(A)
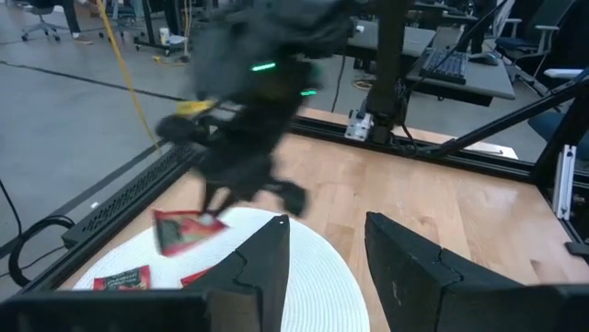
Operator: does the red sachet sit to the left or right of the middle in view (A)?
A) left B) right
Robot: A)
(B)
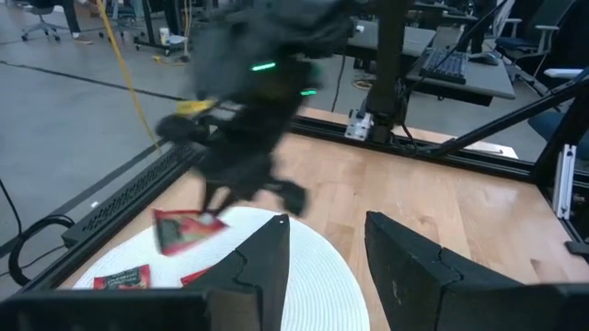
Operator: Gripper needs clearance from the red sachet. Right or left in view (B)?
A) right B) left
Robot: A)
